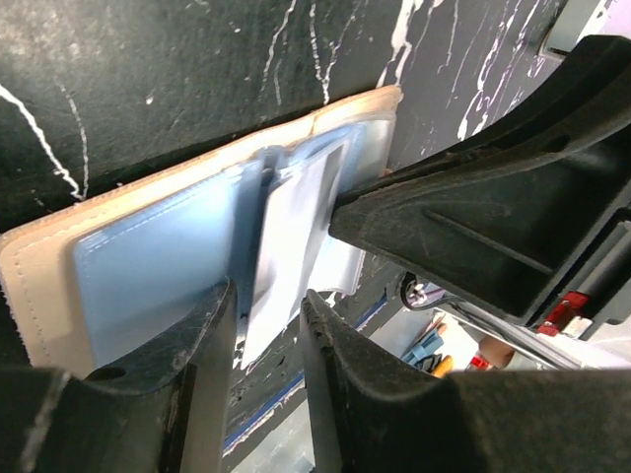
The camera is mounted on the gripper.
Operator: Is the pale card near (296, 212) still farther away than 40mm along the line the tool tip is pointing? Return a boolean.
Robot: false
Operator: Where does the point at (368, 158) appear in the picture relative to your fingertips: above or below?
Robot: above
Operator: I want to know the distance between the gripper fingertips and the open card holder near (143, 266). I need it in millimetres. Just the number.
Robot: 50
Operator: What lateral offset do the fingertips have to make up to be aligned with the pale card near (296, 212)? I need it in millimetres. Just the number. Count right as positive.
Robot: +10
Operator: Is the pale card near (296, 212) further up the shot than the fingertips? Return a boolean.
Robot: true
